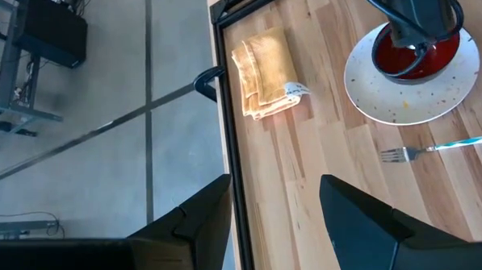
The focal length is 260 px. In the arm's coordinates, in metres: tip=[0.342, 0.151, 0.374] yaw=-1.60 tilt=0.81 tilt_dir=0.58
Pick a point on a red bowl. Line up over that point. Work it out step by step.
Red bowl: pixel (434, 60)
Where the gripper would land: (387, 211)
Gap right in the image ≈ 0.100 m
Gap up in the image ≈ 0.218 m
Image right, in the arm's axes = (cos(yaw), sin(yaw)) = (cos(-1.60), sin(-1.60)) = (-0.029, -1.000)
Image up, in the arm's axes = (-sin(yaw), cos(yaw)) = (1.000, -0.029)
Move = gap right · image right + gap up · image up = 0.100 · (-0.029, -1.000) + 0.218 · (1.000, -0.029) = (0.215, -0.106) m
New position = tip + move = (0.342, 0.151) + (0.215, -0.106) = (0.557, 0.045) m
Length of the move = √(0.215² + (-0.106)²) = 0.240 m
Lined up to begin with (within 0.02 m)? 0.240 ≥ 0.02, so no
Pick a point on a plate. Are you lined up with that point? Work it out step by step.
Plate: pixel (411, 91)
Where the gripper would land: (387, 211)
Gap right in the image ≈ 0.063 m
Gap up in the image ≈ 0.198 m
Image right, in the arm's axes = (cos(yaw), sin(yaw)) = (cos(-1.60), sin(-1.60)) = (-0.029, -1.000)
Image up, in the arm's axes = (-sin(yaw), cos(yaw)) = (1.000, -0.029)
Move = gap right · image right + gap up · image up = 0.063 · (-0.029, -1.000) + 0.198 · (1.000, -0.029) = (0.196, -0.069) m
New position = tip + move = (0.342, 0.151) + (0.196, -0.069) = (0.538, 0.082) m
Length of the move = √(0.196² + (-0.069)²) = 0.208 m
Lined up (within 0.02 m)? 0.208 ≥ 0.02, so no
